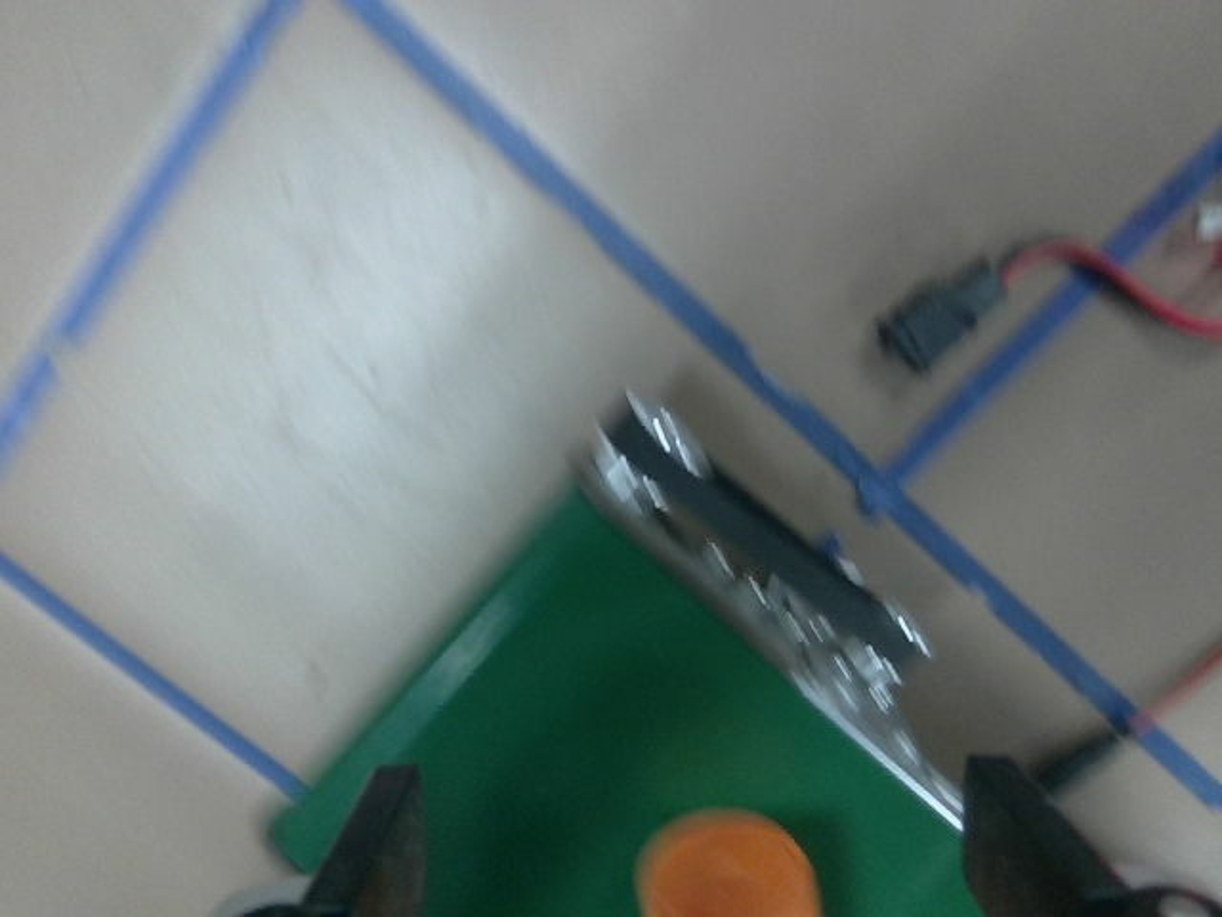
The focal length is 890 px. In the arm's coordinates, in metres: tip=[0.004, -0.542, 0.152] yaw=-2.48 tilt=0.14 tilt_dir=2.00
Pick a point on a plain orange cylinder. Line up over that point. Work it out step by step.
Plain orange cylinder: pixel (715, 864)
Where the gripper would land: (668, 515)
Gap right in the picture ≈ 0.013 m
Gap up in the picture ≈ -0.097 m
Picture right, in the arm's axes = (cos(yaw), sin(yaw)) = (cos(-2.48), sin(-2.48)) = (-0.789, -0.614)
Picture up, in the arm's axes = (-sin(yaw), cos(yaw)) = (0.614, -0.789)
Move = gap right × picture right + gap up × picture up = 0.013 × (-0.789, -0.614) + (-0.097) × (0.614, -0.789) = (-0.070, 0.069) m
Target = tip + move = (0.004, -0.542) + (-0.070, 0.069) = (-0.066, -0.473) m
Distance to move = √((-0.070)² + 0.069²) = 0.098 m
Lined up before moving (within 0.02 m)? 0.098 ≥ 0.02, so no
